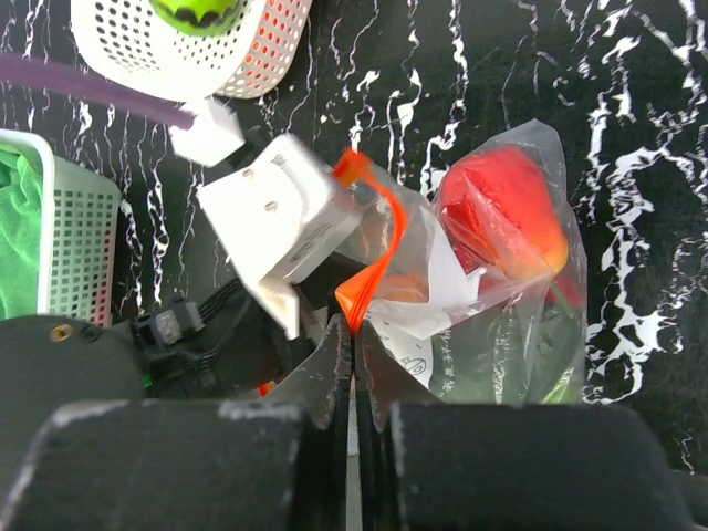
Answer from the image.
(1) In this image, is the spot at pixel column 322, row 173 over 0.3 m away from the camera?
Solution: No
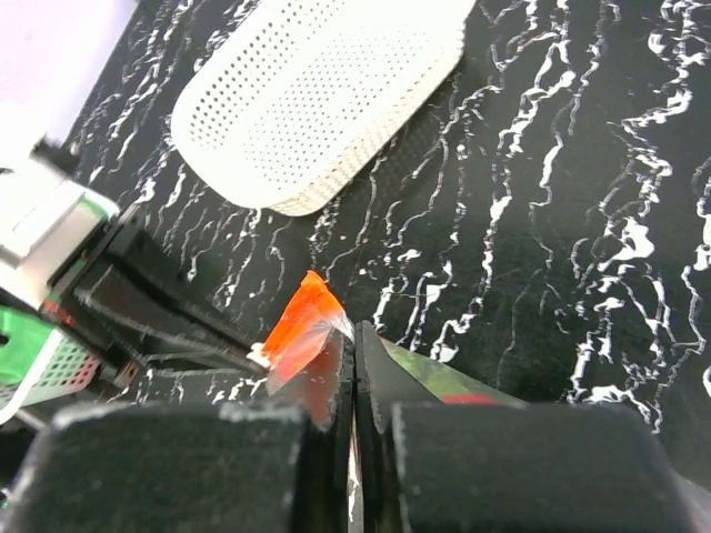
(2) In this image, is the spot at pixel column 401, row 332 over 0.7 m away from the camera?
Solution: No
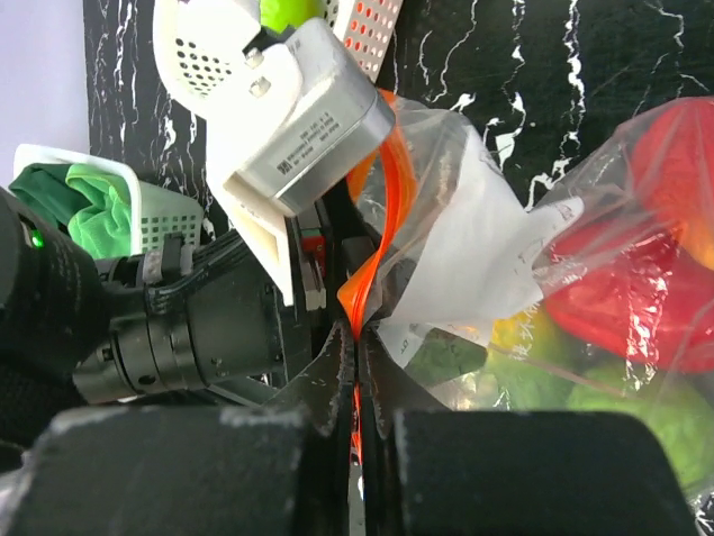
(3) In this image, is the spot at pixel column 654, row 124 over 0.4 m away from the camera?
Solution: No
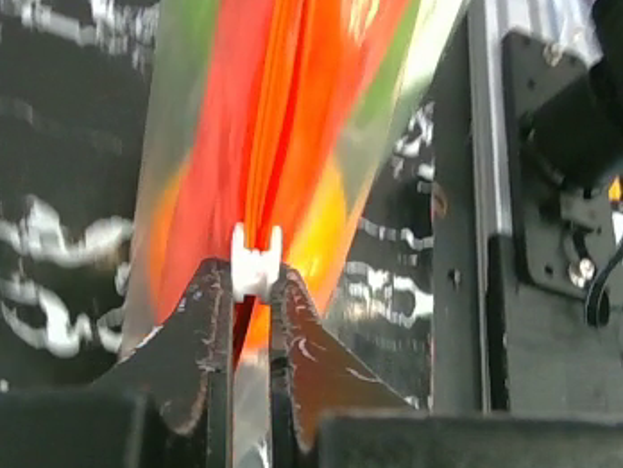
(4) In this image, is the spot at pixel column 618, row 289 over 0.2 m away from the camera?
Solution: Yes
